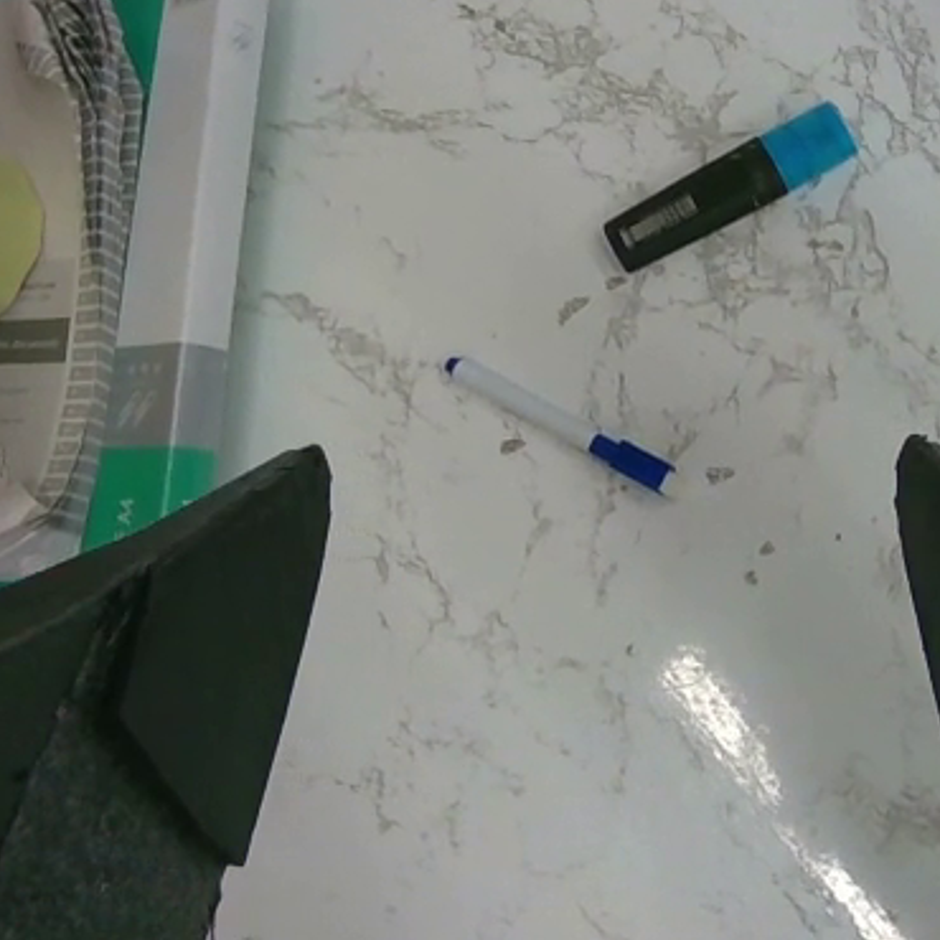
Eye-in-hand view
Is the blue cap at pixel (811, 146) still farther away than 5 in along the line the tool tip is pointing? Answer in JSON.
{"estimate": true}
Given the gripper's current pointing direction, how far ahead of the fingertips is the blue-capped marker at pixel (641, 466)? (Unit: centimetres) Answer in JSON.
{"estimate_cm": 12.7}
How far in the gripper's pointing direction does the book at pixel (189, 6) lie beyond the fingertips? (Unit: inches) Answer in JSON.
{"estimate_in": 12.4}
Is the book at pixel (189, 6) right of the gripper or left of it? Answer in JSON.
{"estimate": "left"}
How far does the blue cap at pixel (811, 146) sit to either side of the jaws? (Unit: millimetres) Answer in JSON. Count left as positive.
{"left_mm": -79}
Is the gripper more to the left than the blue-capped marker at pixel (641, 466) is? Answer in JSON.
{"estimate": true}
